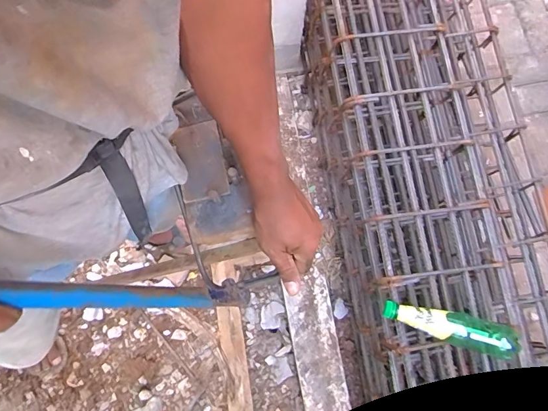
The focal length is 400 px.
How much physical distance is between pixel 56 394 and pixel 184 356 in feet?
1.103

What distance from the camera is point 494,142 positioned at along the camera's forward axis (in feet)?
3.540

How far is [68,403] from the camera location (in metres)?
1.055

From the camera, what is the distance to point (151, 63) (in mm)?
294

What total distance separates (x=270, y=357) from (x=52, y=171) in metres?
1.003

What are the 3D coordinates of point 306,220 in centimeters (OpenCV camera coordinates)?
(3.5, 1.6, 43.9)

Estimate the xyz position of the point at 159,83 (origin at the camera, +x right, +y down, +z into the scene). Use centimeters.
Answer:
(-9.0, -9.6, 31.5)

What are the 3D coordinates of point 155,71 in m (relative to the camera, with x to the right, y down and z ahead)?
(-0.090, -0.102, 0.304)

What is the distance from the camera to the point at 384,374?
0.894 m

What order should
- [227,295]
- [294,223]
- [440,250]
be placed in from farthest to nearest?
1. [440,250]
2. [227,295]
3. [294,223]

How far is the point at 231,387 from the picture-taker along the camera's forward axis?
3.602ft

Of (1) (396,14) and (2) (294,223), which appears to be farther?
(1) (396,14)

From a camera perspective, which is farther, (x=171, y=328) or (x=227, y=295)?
(x=171, y=328)

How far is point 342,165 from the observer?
0.967m

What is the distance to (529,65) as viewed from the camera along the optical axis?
1.357 m

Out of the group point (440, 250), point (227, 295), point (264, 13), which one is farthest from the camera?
point (440, 250)

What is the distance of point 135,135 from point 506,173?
1.026 m

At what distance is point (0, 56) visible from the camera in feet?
0.592

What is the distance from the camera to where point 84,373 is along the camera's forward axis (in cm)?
108.8

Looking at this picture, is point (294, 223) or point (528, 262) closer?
point (294, 223)

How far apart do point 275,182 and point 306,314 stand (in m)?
0.810

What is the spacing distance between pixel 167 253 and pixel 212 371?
14.19 inches

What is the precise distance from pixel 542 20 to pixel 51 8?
5.653 ft
